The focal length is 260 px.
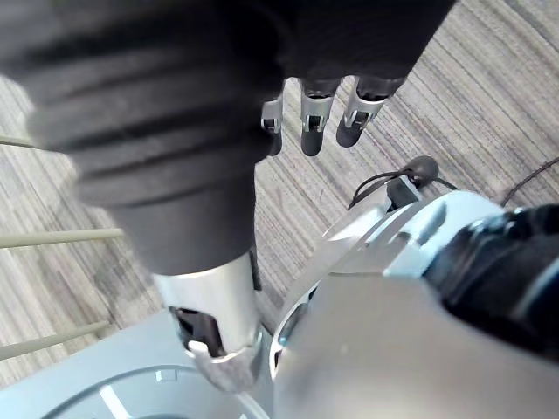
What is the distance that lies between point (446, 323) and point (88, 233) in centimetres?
68.0

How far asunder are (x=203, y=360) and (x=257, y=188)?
0.598m

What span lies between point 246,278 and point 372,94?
109 millimetres

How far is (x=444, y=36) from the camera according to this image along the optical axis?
0.506m

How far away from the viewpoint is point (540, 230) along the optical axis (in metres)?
0.071

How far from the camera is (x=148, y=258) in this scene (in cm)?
6.6

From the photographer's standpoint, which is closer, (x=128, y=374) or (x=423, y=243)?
(x=423, y=243)

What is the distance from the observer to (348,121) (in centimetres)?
16.1

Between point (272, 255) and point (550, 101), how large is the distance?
608mm

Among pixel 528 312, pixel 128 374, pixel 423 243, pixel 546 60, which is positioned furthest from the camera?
pixel 546 60

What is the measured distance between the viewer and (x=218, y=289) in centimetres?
6.6

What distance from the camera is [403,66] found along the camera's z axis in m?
0.087

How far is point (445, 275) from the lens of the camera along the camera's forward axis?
3.30 inches

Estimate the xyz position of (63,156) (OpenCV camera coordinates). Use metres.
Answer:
(-0.662, -0.199, 0.852)

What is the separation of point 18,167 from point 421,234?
4.175 ft

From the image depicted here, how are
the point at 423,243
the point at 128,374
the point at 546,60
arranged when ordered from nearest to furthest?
the point at 423,243, the point at 128,374, the point at 546,60

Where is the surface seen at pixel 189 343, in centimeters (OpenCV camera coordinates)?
(-2.3, 3.5, 7.4)

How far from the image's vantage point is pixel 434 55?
20.27 inches

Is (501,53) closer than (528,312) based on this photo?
No

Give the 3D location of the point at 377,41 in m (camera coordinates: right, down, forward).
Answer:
(0.029, -0.047, 0.071)

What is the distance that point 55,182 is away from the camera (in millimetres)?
871

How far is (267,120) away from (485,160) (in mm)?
544

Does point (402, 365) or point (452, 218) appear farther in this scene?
point (452, 218)
